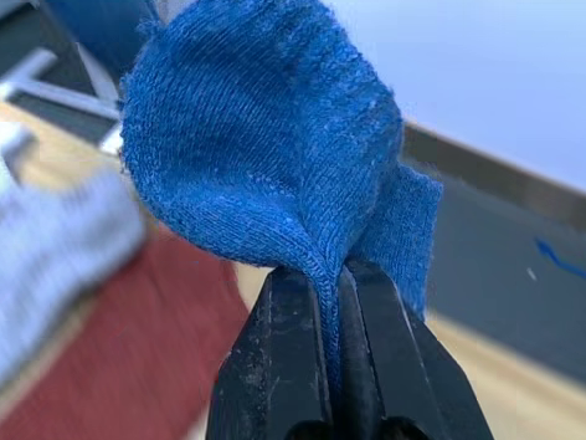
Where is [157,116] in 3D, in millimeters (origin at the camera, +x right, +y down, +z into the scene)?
(-27, -21, 95)

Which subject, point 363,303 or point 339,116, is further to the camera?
point 339,116

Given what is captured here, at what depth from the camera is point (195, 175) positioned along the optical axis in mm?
102

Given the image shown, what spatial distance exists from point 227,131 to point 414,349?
0.060m

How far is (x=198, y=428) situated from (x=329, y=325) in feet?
0.607

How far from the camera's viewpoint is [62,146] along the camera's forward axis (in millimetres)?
345

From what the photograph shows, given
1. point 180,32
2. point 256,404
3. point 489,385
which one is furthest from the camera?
point 489,385

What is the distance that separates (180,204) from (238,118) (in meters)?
0.023

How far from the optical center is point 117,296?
281 millimetres

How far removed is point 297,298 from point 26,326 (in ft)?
0.787

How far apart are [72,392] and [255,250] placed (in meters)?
0.202

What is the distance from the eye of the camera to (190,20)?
9.3 cm

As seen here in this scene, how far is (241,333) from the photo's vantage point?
0.078 meters

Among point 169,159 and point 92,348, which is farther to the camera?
point 92,348

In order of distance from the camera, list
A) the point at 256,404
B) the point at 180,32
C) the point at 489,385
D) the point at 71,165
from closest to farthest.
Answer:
1. the point at 256,404
2. the point at 180,32
3. the point at 489,385
4. the point at 71,165

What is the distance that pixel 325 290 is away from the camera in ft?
0.285

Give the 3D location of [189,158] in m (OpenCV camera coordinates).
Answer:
(-0.022, -0.013, 0.101)

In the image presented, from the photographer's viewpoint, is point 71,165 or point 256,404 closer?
point 256,404

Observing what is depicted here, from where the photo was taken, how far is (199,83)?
9.8 centimetres

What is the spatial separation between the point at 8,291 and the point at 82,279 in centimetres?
4.2

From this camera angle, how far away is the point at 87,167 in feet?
1.098

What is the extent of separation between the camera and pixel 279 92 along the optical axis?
0.107m

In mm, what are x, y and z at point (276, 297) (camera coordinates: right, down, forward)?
(-3, 13, 80)
